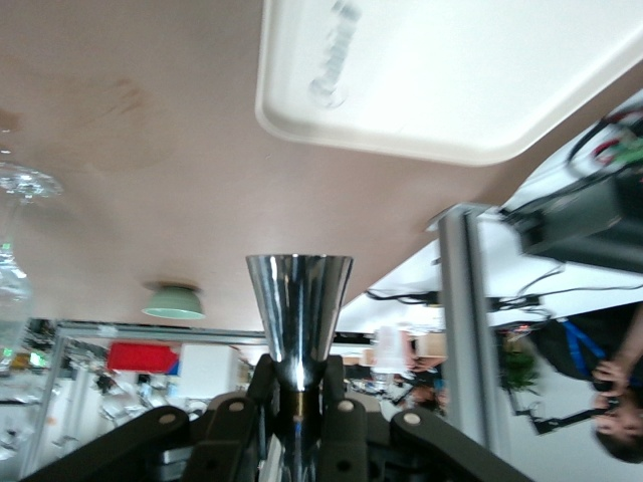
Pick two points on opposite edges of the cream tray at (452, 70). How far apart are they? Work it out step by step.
Actual size ≈ 23.1 cm
Edge pixels: (257, 83), (612, 83)
Size in pixels = 612 − 257 = 355 px
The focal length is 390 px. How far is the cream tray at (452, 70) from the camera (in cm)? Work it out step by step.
Distance from the camera = focal length × actual size / size in pixels = 390 × 23.1 / 355 = 25.4 cm
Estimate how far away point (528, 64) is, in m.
0.250
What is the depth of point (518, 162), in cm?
35.6
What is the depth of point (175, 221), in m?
0.518
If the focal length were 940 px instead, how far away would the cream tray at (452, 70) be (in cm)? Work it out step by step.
Distance from the camera = focal length × actual size / size in pixels = 940 × 23.1 / 355 = 61.2 cm
